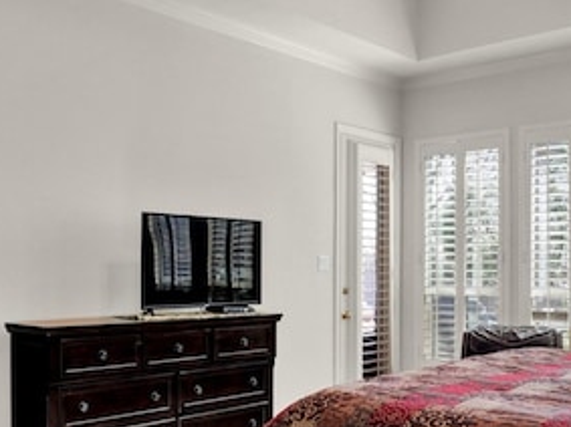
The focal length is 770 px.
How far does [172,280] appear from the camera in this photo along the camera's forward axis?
14.0 ft

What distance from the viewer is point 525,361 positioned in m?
3.17

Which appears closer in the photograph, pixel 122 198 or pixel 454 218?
pixel 122 198

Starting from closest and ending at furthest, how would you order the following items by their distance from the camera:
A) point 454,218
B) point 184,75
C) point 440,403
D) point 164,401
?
point 440,403, point 164,401, point 184,75, point 454,218

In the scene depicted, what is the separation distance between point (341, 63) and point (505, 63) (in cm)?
122

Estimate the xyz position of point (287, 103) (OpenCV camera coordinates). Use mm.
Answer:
(24, -765, 5474)

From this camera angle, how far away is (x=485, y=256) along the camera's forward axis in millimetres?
5727

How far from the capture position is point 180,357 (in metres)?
4.10

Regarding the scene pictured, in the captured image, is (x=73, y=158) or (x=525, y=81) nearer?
(x=73, y=158)

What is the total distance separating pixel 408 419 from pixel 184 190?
2.98 metres

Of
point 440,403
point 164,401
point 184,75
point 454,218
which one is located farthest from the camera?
point 454,218

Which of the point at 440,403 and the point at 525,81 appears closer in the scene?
the point at 440,403

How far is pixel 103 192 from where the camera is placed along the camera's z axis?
4.39m

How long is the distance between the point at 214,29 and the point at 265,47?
46cm

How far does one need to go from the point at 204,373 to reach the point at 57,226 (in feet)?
3.63

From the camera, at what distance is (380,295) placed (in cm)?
609

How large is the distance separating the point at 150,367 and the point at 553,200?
10.2 ft

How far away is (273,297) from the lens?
528 centimetres

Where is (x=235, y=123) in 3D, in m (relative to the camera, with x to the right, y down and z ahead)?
(-0.32, -0.58, 5.11)

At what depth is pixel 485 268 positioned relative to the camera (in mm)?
5718

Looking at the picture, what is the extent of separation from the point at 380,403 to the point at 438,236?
4.02 metres

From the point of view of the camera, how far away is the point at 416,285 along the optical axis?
20.1ft

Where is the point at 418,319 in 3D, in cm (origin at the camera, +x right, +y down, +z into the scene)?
(108, 85, 610)
